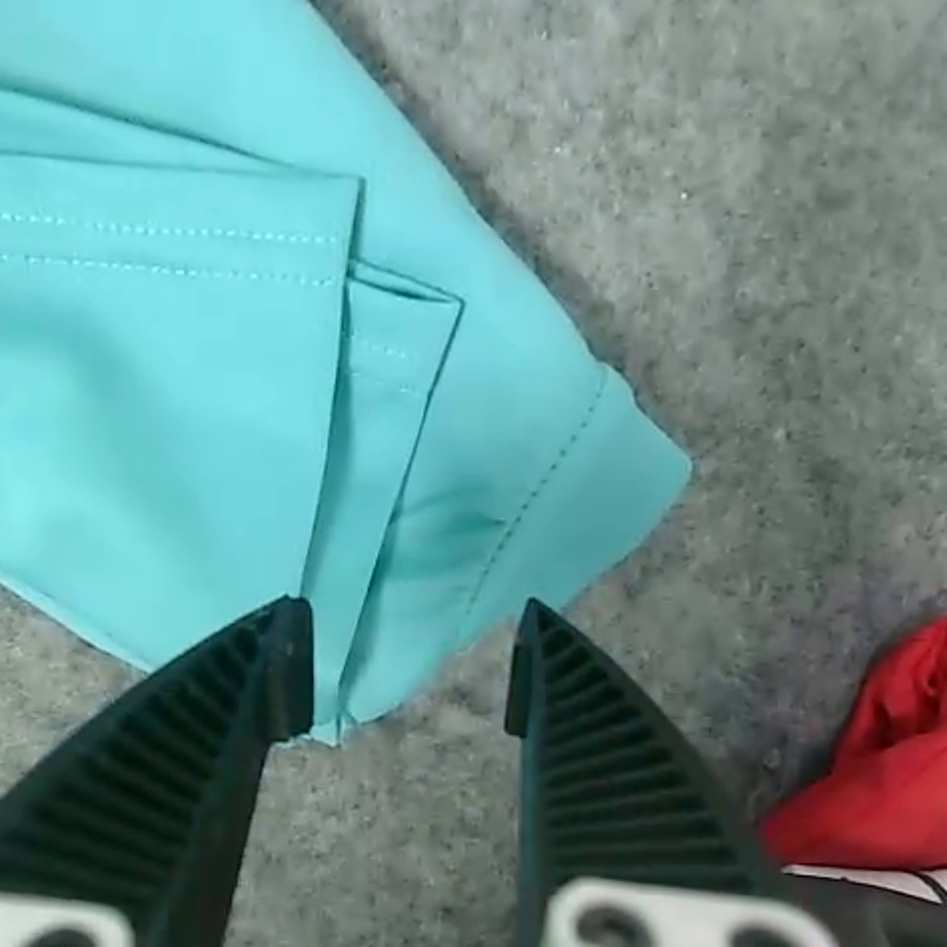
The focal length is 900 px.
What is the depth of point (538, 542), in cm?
17.8
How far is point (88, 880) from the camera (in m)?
0.08
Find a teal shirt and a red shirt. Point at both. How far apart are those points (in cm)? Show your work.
Teal shirt: pixel (120, 340), depth ≈ 17.3 cm
Red shirt: pixel (900, 752), depth ≈ 19.3 cm
Offset across the image ≈ 18.2 cm
Depth offset = 19.3 - 17.3 = 2.0 cm
Total distance = √(offset across the image² + depth offset²) = √(18.2² + 2.0²) = 18.3 cm
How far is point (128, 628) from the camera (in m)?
0.19
